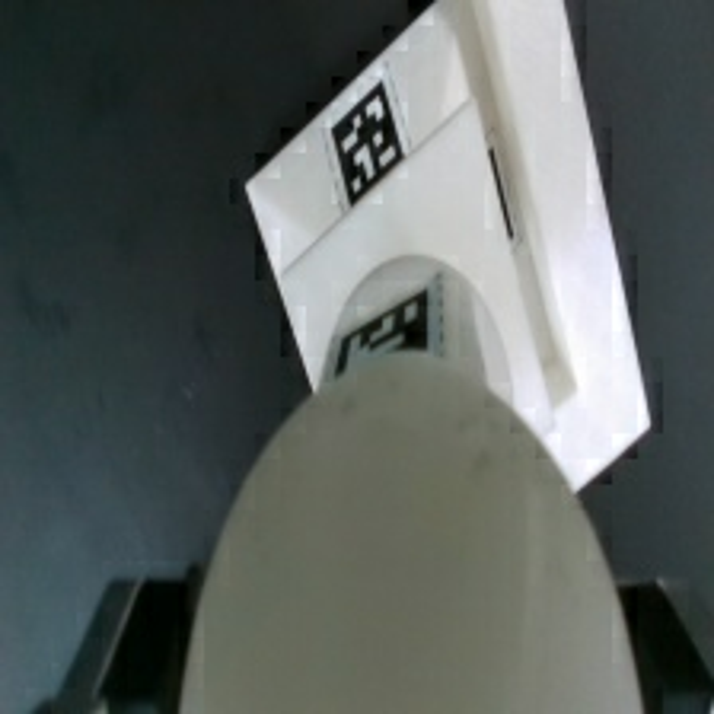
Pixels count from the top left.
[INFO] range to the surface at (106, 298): 7.8 in
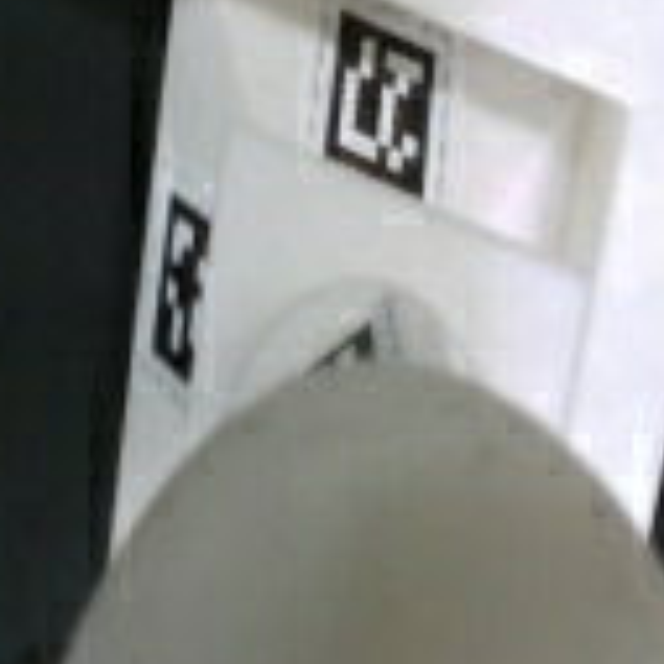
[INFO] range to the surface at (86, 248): 7.3 in
